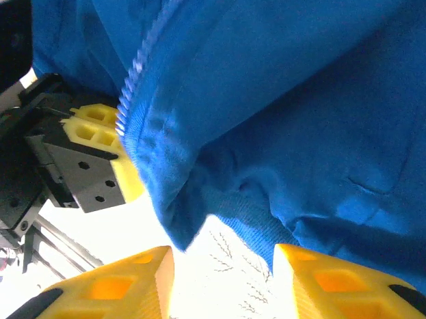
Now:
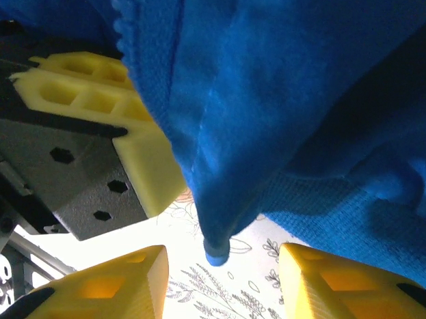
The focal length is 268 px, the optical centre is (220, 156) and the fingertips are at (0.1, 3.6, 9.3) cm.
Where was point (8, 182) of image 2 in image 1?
[50, 174]
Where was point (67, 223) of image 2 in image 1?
[79, 201]
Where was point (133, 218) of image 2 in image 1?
[117, 202]
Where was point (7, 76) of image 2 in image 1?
[59, 120]
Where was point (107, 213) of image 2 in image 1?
[102, 198]
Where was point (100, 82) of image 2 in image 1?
[106, 126]
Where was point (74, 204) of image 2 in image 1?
[85, 191]
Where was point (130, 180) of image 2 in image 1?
[117, 181]
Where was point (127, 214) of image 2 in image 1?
[114, 199]
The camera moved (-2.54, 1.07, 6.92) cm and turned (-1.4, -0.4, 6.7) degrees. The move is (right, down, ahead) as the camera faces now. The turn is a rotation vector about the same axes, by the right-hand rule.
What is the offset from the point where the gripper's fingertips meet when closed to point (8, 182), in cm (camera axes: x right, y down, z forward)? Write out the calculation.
Same point in image 1: (50, 174)
Lens distortion: small
With the camera's turn undone = (50, 174) rotated by (1.4, 0.4, -6.7) degrees = (56, 187)
Parallax in x = 56 - 8 = 48 px
Pixels from centre = 56 - 220 = -164 px
Depth = (focal length * move right - pixels from centre * move ahead) / parallax = (268 * (-2.54) - (-164) * 6.92) / 48 = (-680.72 - (-1134.88)) / 48 = 454.16 / 48 = 9.5 cm
Right of the camera = (x - centre x) * depth / focal length = (8 - 220) * 9.5 / 268 = -7.5 cm
Down from the camera = (y - centre y) * depth / focal length = (182 - 156) * 9.5 / 268 = 0.9 cm
From the fingertips = (right, down, depth) - fingertips = (-7.5, 0.9, 9.5) - (0.1, 3.6, 9.3) = (-7.6, -2.7, 0.2) cm
Would the fingertips close on that exact spot? no
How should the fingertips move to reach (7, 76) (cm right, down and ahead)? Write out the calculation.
Same point in image 1: (59, 120)
Lens distortion: small
With the camera's turn undone = (59, 120) rotated by (1.4, 0.4, -6.7) degrees = (58, 132)
Parallax in y = 132 - 76 = 56 px
Pixels from centre = 132 - 156 = -24 px
Depth = (focal length * move down - pixels from centre * move ahead) / parallax = (268 * 1.07 - (-24) * 6.92) / 56 = (286.76 - (-166.08)) / 56 = 452.84 / 56 = 8.1 cm
Right of the camera ~ -6.6 cm
Down from the camera ~ -2.5 cm
From the fingertips = (right, down, depth) - fingertips = (-6.6, -2.5, 8.1) - (0.1, 3.6, 9.3) = (-6.7, -6.1, -1.2) cm
Would the fingertips close on that exact spot? no
